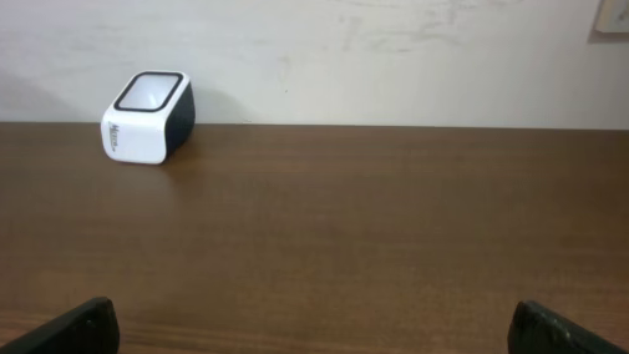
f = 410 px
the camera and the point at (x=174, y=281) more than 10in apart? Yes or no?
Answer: yes
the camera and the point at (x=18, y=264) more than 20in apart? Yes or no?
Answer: no
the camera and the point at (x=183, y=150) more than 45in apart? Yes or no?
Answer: no
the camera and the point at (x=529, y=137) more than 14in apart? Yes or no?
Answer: yes
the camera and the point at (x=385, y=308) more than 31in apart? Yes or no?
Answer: no
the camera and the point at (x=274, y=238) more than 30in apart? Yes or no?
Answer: no
